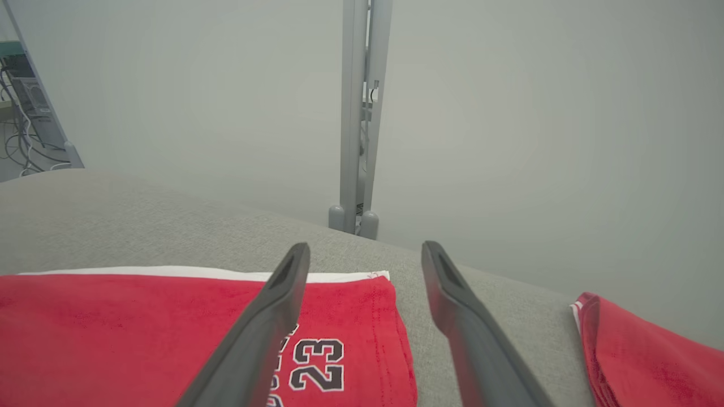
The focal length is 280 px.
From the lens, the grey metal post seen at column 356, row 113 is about 51.2 centimeters away.
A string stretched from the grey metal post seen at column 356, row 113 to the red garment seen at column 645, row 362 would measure 49.3 centimeters.
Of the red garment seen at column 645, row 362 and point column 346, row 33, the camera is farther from point column 346, row 33.
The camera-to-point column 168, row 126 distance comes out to 68.1 centimeters.
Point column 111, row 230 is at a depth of 29.3 centimeters.
